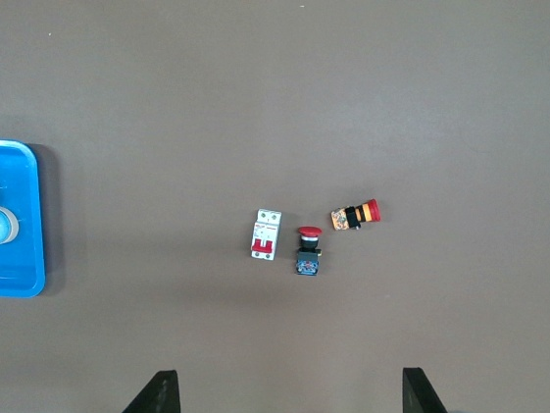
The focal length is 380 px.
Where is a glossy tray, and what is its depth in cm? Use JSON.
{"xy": [23, 272], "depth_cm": 66.6}
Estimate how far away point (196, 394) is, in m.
0.702
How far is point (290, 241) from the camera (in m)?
0.651
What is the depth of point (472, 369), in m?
0.685
